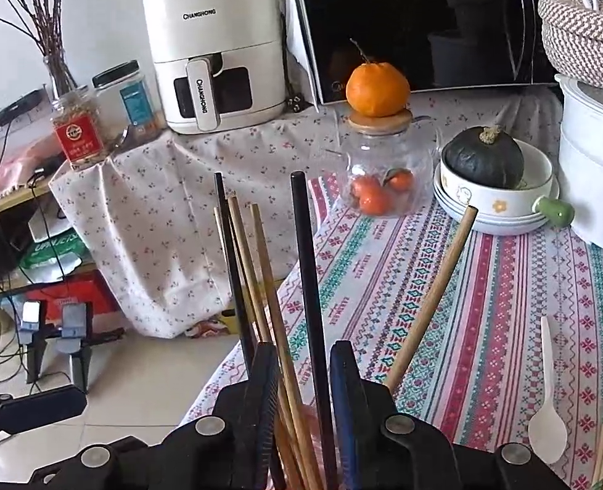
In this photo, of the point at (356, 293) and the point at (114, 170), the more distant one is the point at (114, 170).
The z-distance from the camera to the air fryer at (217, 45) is fifty-three centimetres.
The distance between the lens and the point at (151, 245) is sixty-eight centimetres.
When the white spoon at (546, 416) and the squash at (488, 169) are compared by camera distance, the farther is the squash.
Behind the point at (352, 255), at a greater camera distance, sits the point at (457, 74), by eight centimetres.
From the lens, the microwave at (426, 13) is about forty-six centimetres away.
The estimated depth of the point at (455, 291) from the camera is thirty-seven centimetres.
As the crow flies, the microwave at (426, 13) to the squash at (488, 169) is twenty-seven centimetres.
